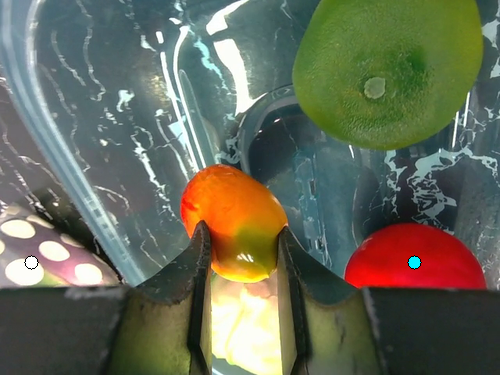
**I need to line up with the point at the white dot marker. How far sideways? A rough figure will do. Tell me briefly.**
21cm left, approximately.

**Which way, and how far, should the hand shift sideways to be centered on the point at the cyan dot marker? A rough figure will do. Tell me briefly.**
Estimate: 9cm right.

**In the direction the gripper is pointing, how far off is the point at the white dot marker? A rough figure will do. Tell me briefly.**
Approximately 5cm.

